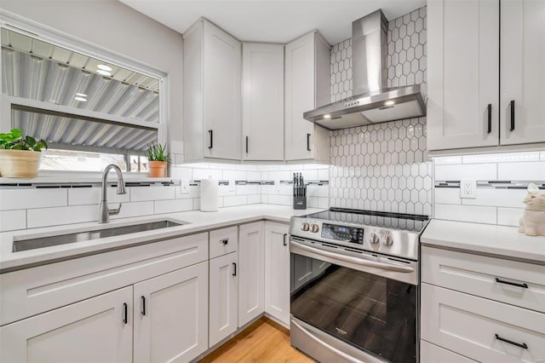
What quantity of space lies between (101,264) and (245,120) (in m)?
1.55

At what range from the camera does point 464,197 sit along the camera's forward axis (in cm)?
157

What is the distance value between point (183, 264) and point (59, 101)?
4.37 ft

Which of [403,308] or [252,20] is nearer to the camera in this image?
[403,308]

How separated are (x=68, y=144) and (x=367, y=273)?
209cm

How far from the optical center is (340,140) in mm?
2158

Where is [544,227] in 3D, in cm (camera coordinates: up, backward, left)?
(-23, -117, -139)

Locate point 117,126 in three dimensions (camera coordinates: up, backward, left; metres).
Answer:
(0.42, -1.77, 1.20)

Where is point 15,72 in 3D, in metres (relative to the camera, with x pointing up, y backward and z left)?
(0.65, -1.36, 1.53)

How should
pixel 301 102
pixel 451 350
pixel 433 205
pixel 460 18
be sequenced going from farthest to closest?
pixel 301 102 → pixel 433 205 → pixel 460 18 → pixel 451 350

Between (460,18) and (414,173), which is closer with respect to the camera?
(460,18)

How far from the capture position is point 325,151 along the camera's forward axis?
84.0 inches

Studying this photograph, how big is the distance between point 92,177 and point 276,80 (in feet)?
5.50

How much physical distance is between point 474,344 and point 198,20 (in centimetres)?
272

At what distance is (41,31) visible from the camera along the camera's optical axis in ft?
4.62

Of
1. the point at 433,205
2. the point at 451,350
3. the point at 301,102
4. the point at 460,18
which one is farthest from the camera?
the point at 301,102

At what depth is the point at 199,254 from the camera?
1.47 metres

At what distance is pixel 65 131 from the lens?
1.53 m

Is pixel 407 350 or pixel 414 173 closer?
pixel 407 350

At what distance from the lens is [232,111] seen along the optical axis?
2.08 meters

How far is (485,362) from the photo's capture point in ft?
3.49

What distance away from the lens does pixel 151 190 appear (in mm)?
1849

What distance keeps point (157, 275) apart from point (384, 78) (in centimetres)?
208
